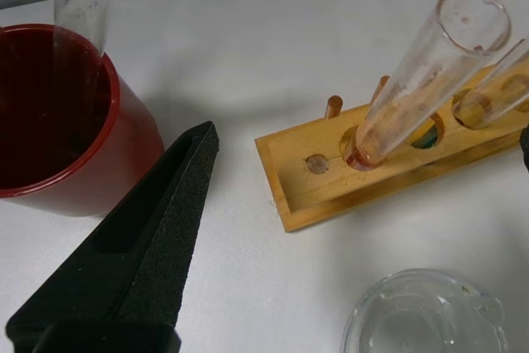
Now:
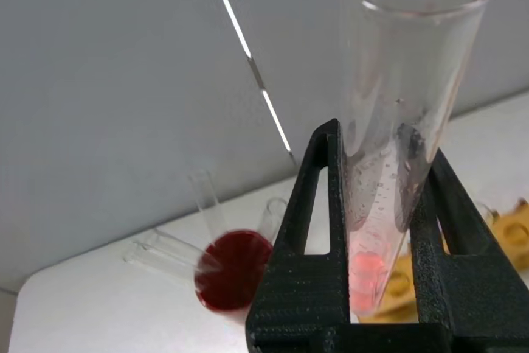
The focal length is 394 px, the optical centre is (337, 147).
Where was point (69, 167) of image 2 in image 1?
out of view
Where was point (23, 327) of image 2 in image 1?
out of view
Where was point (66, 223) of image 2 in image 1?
out of view
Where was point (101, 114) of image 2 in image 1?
out of view
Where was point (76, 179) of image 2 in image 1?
out of view
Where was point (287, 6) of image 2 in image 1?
out of view
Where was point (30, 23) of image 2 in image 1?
out of view
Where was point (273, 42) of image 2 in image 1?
out of view
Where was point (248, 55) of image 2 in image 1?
out of view
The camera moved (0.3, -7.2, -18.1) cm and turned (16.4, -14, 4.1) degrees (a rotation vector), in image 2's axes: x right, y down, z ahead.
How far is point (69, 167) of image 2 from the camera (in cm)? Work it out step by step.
Same point in image 1: out of view, so can't triangulate
Depth by eye ≈ 40.4 cm
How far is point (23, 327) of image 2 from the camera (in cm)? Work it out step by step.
Same point in image 1: out of view, so can't triangulate
Depth by eye ≈ 47.6 cm
